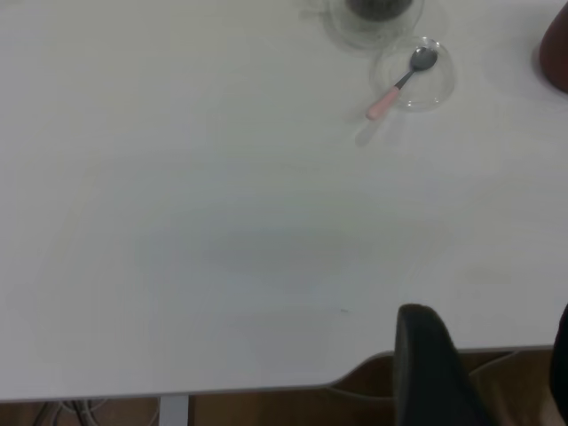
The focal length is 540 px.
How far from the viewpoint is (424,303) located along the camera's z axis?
1.581 feet

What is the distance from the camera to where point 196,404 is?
116.7 cm

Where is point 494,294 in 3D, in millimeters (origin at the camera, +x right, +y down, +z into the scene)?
(181, 66, 485)

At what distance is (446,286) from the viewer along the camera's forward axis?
488 mm

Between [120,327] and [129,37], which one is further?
[129,37]

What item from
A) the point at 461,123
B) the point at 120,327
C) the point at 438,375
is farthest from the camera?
the point at 461,123

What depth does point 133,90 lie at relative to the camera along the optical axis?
577mm

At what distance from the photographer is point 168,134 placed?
0.55 metres

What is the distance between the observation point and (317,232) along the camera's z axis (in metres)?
0.51

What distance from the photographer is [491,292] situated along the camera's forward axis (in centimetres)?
48.6

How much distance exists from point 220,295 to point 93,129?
0.22 meters

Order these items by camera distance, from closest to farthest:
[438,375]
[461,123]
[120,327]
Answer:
[438,375] < [120,327] < [461,123]

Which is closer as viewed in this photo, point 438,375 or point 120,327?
point 438,375

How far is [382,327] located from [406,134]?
0.664ft

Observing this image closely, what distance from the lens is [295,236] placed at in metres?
0.51

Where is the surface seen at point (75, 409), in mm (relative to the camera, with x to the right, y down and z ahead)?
(-456, 406, 1169)

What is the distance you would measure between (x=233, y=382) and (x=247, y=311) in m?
0.06

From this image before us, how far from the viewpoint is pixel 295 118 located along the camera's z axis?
22.15 inches

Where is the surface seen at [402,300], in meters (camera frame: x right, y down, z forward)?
(0.100, 0.072, 0.482)

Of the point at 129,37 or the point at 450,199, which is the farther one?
the point at 129,37

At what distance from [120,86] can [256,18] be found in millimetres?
171

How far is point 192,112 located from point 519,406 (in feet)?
3.34

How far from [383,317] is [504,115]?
0.825 ft
